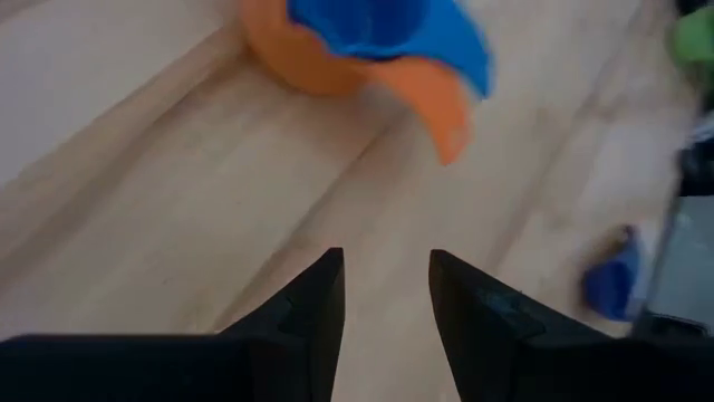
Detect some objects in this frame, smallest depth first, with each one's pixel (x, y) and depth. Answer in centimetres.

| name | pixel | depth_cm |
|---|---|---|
| dark blue object | [402, 39] | 16.1 |
| dark blue object | [608, 286] | 31.7 |

